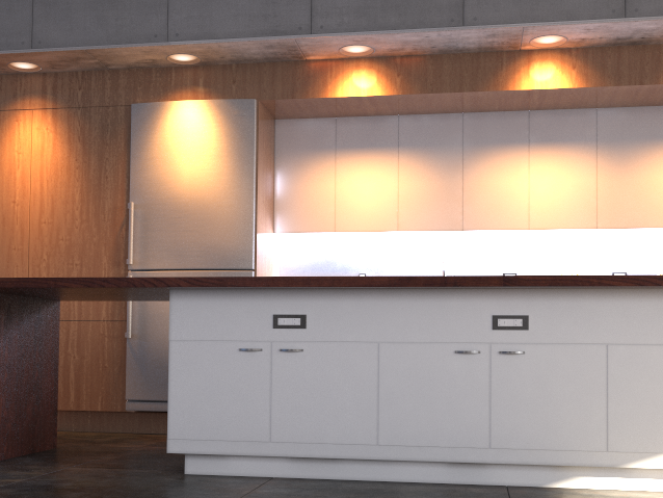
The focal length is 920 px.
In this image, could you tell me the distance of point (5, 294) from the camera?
197 inches

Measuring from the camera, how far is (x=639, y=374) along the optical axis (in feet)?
13.6

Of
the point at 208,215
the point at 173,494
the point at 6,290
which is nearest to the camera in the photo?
the point at 173,494

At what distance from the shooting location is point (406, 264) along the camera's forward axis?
7256 millimetres

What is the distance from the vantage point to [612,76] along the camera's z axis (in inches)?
252

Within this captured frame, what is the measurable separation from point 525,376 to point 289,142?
3581mm

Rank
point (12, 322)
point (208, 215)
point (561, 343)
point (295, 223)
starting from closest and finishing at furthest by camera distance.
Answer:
point (561, 343) < point (12, 322) < point (208, 215) < point (295, 223)

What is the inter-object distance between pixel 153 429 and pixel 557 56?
12.8ft

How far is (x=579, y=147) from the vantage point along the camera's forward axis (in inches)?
273

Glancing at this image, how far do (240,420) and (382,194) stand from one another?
10.2 ft

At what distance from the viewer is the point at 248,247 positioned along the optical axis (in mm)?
6614

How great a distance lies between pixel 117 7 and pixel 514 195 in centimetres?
316

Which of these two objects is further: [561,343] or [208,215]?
[208,215]

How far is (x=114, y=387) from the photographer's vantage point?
6690mm

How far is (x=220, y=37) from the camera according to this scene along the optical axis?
6.34m

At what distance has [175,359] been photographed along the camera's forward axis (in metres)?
4.47

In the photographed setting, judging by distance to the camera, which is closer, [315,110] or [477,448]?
[477,448]

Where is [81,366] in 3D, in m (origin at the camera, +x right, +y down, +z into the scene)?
(-1.86, 0.87, 6.75)

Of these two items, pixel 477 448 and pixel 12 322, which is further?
pixel 12 322

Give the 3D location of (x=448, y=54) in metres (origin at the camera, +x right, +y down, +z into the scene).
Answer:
(0.82, -1.36, 6.60)

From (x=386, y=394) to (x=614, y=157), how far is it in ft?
11.3

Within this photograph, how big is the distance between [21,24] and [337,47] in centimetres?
225

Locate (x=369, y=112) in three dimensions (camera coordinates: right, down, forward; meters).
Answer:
(0.28, -1.03, 7.10)
